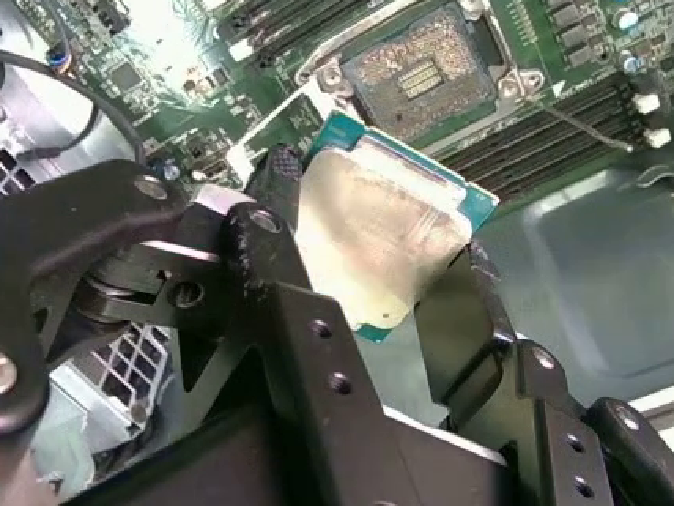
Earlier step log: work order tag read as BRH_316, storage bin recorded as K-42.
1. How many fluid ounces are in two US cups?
Two US cups equal 16 US fluid ounces.
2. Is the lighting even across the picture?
No, there is a bright, washed-out patch near the top left while the gripper parts are quite dark.
3. Compute the depth of the bare socket at (424, 66) in camera coordinates. No need to be exact.
approximately 294 mm
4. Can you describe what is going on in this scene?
A black mechanical gripper is holding a square processor with a metal top and teal edges. Behind it is a green circuit board with an open processor socket and long black memory slots. Some metal casing and a dark cable are visible around the board.
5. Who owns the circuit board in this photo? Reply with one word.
Unknown
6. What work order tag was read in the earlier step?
BRH_316
